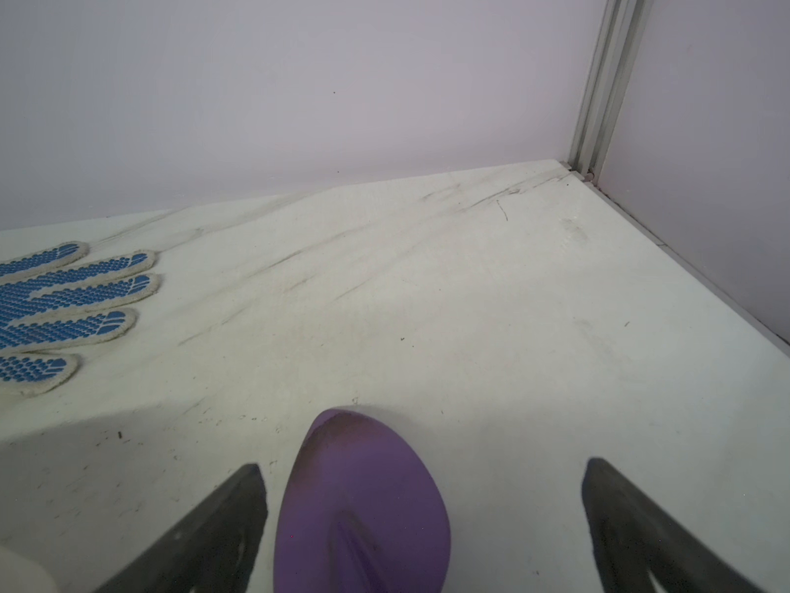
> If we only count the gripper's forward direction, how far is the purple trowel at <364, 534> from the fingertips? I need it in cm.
0.8 centimeters
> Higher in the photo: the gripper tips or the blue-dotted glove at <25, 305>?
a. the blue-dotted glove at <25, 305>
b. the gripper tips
a
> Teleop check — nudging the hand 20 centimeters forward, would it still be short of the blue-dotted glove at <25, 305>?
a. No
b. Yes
a
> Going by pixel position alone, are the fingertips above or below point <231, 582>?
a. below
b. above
b
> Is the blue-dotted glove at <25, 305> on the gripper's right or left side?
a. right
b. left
b
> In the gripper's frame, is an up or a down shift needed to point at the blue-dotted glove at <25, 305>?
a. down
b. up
a
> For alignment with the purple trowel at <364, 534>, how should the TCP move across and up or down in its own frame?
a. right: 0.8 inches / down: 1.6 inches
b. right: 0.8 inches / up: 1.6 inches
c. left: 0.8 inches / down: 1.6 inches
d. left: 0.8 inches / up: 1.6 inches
c
